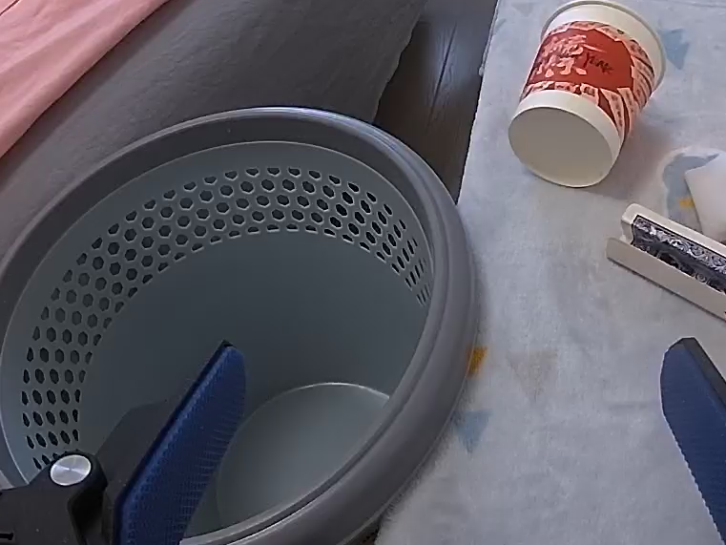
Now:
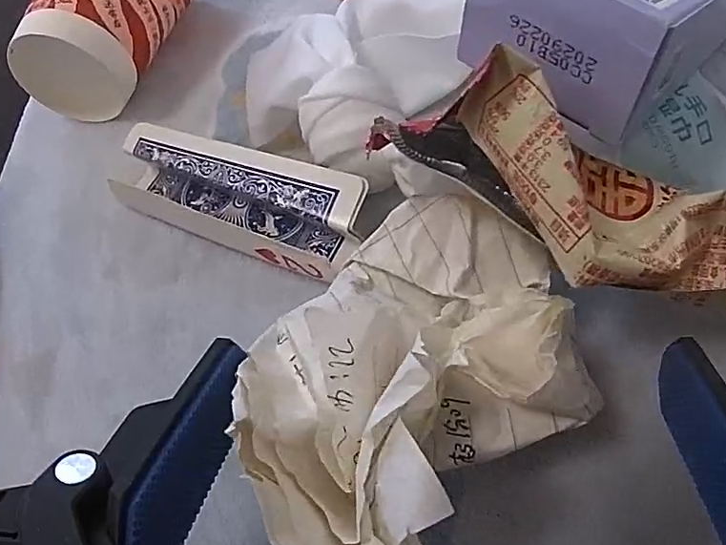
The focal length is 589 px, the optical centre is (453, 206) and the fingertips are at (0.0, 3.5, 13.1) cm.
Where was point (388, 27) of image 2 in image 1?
out of view
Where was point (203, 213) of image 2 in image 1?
[698, 280]
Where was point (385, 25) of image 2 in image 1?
out of view
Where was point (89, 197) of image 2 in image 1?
[572, 244]
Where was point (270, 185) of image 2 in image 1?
out of view
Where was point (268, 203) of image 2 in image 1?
out of view
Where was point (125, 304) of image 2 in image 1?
[618, 330]
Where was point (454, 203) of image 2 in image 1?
out of view
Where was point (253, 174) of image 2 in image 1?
out of view
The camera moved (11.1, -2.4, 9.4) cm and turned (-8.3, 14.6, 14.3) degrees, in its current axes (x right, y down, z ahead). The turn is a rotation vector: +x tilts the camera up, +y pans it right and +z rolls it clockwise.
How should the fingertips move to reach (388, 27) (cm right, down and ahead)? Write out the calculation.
Same point in image 1: out of view, so can't triangulate
Estimated depth: about 19.0 cm
Right of the camera: about -2.2 cm
Down from the camera: about -6.0 cm
Offset = (right, down, depth) - fingertips = (-2.2, -6.0, 19.0) - (0.0, 3.5, 13.1) = (-2.2, -9.5, 5.9) cm
Would closing now pinch that exact spot? no
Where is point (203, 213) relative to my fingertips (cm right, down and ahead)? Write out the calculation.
Same point in image 1: (698, 280)
Lens distortion: too large to triangulate
Estimated depth: about 15.5 cm
Right of the camera: about -7.0 cm
Down from the camera: about 0.2 cm
Offset = (right, down, depth) - fingertips = (-7.0, 0.2, 15.5) - (0.0, 3.5, 13.1) = (-7.0, -3.3, 2.4) cm
Would closing now pinch that exact spot? no
